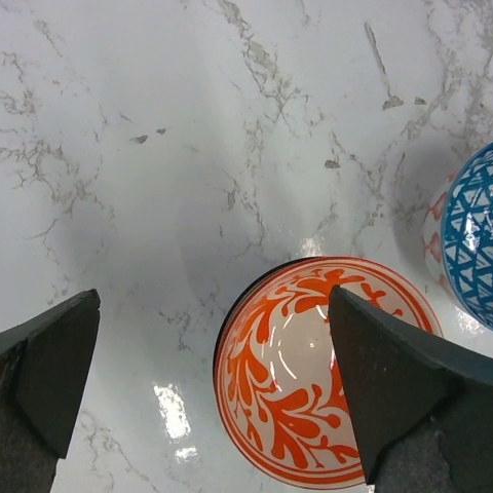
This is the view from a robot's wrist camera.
| the orange-patterned bowl at column 280, row 401 left-right relation to gripper | Right. |
| viewer distance to the blue lattice bowl at column 491, row 213 | 21 cm. |
| the blue lattice bowl at column 491, row 213 left/right of gripper | Right. |
